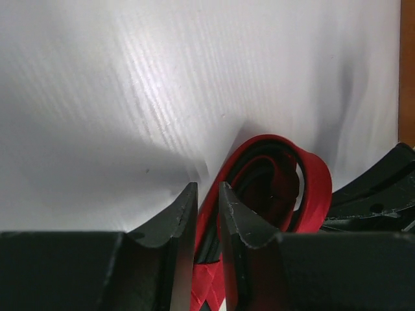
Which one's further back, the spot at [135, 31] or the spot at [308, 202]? the spot at [308, 202]
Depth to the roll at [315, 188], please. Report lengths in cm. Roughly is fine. 15 centimetres
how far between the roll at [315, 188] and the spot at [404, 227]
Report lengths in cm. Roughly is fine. 9 centimetres
